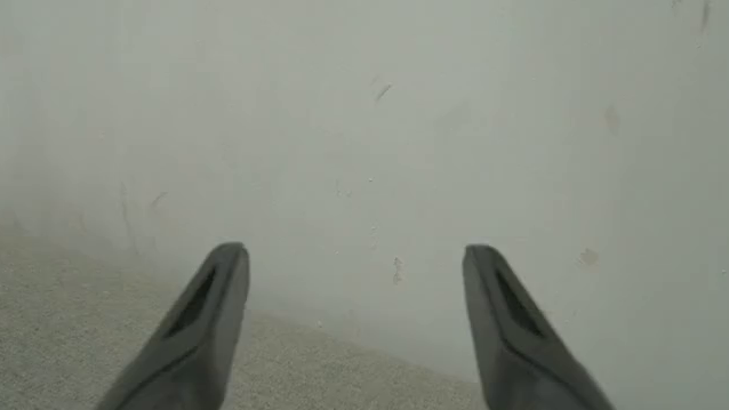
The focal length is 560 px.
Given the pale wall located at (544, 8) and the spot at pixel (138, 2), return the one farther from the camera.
spot at pixel (138, 2)
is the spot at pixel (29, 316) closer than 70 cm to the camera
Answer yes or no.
Yes.
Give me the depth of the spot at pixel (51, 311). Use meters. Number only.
0.300
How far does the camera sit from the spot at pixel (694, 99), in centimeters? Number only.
30.4
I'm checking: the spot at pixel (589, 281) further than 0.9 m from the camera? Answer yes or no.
No.
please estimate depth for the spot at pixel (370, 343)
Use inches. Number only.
18.3
